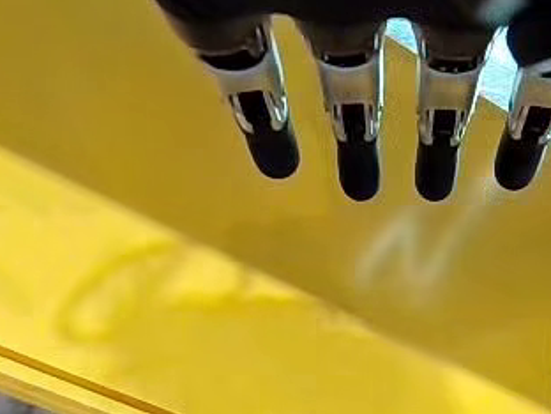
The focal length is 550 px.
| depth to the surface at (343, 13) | 7.0cm |
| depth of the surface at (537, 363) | 43.7cm |
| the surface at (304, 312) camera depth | 41.8cm |
